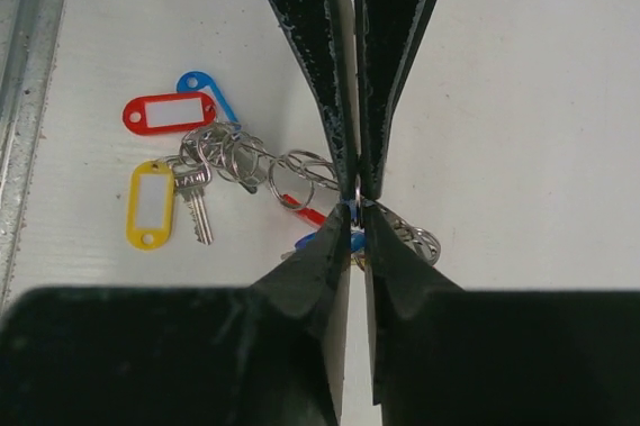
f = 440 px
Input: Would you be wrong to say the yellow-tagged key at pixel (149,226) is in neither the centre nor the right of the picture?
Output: No
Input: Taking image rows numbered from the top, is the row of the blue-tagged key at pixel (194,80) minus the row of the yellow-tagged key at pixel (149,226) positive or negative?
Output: Negative
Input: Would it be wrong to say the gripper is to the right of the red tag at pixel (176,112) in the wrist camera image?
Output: No
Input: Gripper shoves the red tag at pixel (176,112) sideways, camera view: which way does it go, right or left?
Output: Left
